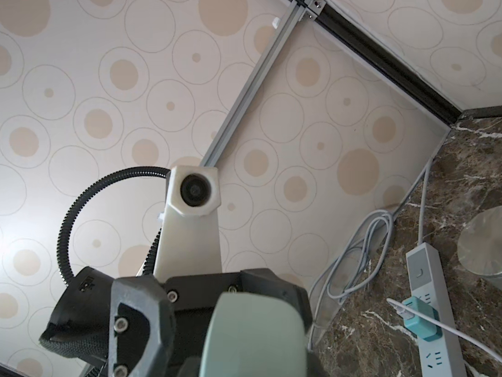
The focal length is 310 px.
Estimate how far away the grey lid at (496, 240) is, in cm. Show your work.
True size ≈ 6.5 cm
Edges: (496, 206), (496, 276)
Size in pixels = 276 - 206 = 70 px
Depth = focal length * true size / size in pixels = 310 * 6.5 / 70 = 28.8 cm
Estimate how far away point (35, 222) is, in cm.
67.9
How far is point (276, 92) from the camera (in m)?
0.693
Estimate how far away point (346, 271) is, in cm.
76.9
